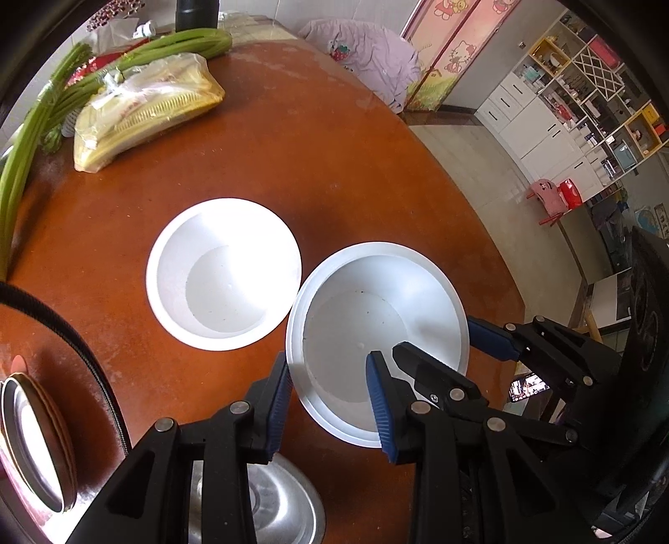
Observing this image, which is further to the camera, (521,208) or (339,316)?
(521,208)

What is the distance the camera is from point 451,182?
0.321m

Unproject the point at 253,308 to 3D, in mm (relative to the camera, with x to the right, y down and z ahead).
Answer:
(-62, 13, 197)

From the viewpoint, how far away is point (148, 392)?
159 millimetres

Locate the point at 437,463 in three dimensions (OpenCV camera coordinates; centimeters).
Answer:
(2.8, 4.5, 5.2)

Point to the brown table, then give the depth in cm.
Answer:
[335, 147], 28.1 cm

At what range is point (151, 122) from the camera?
188 millimetres

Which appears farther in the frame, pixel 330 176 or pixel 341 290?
pixel 330 176

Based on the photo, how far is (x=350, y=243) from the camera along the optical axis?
245 mm

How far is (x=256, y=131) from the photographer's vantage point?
259 millimetres

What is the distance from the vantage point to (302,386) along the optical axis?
0.106 m

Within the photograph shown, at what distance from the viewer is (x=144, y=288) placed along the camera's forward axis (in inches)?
7.13

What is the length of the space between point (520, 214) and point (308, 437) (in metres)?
2.327

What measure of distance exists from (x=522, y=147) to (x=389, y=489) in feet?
9.940

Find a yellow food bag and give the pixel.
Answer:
(146, 109)

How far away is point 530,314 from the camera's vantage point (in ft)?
4.499

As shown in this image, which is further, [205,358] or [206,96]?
[206,96]

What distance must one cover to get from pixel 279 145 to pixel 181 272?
0.611ft

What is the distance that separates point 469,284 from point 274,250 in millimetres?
224

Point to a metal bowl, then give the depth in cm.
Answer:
(272, 502), 15.6 cm

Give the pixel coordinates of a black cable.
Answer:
[84,356]
